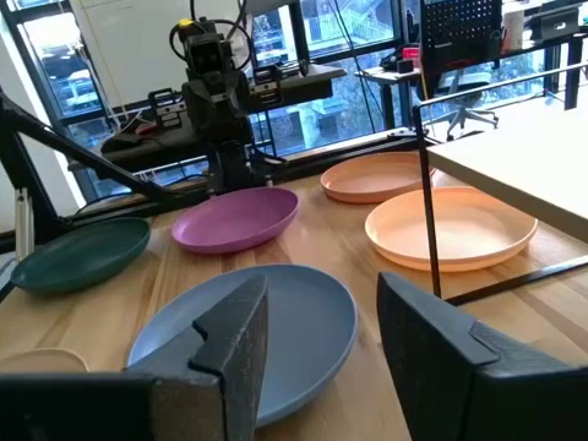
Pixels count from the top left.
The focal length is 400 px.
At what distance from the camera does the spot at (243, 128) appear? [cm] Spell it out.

Seventy centimetres

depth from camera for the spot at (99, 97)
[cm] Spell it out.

Three hundred seventeen centimetres

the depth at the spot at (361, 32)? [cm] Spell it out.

Three hundred twenty-eight centimetres

